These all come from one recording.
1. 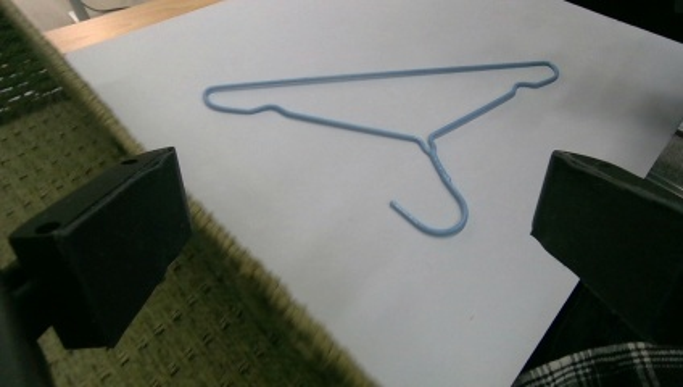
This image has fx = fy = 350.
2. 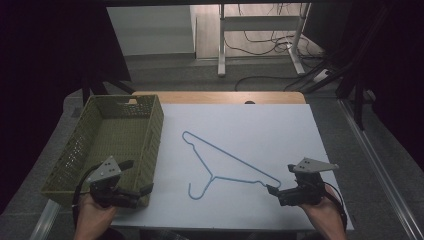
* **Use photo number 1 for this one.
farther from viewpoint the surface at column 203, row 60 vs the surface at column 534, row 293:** The surface at column 203, row 60.
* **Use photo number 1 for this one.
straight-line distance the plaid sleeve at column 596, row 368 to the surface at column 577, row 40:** 0.402m.
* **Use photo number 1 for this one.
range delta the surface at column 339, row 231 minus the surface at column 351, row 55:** -0.139m.
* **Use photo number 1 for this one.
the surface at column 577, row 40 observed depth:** 0.452m.
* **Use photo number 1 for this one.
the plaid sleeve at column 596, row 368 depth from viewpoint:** 0.250m.
